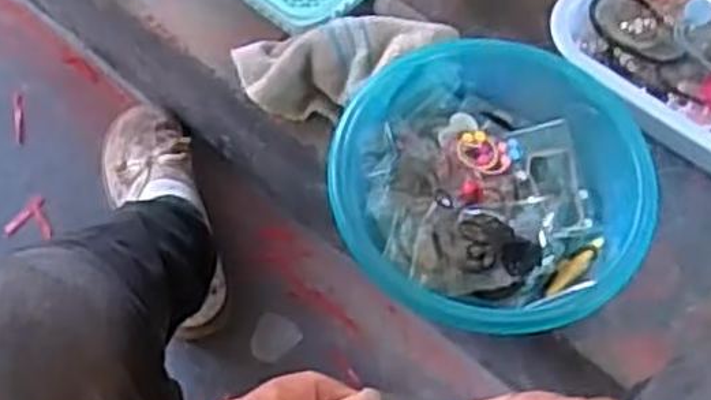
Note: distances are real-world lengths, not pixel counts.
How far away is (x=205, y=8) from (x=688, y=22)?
1.308 feet

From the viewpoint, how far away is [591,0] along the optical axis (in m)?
0.76

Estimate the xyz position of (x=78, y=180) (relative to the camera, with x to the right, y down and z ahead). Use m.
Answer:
(-0.284, -0.019, 0.931)

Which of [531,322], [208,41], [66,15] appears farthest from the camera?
[66,15]

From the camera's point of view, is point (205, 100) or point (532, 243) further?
point (205, 100)

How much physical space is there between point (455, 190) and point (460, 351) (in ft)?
0.71

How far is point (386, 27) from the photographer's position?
0.74 metres

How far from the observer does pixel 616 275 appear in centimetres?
64.9

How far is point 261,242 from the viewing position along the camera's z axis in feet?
2.97

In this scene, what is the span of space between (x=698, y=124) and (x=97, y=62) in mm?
601

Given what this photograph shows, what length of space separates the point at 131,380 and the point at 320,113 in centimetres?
35.3

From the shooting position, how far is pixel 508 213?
0.69 metres

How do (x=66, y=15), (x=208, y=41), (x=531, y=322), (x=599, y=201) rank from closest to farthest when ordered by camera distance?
(x=531, y=322), (x=599, y=201), (x=208, y=41), (x=66, y=15)

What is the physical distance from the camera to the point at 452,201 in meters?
0.69

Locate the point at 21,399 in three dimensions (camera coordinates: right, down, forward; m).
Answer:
(-0.148, 0.088, 0.404)

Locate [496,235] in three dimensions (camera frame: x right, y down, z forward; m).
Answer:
(0.101, 0.025, 0.685)

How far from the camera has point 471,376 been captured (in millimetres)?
854

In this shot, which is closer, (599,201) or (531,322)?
(531,322)

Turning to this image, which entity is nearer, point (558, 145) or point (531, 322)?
point (531, 322)

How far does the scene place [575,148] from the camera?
727 mm

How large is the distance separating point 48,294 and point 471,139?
0.37 m

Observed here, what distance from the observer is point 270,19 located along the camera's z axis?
78.5 centimetres

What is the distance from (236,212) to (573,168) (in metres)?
0.34
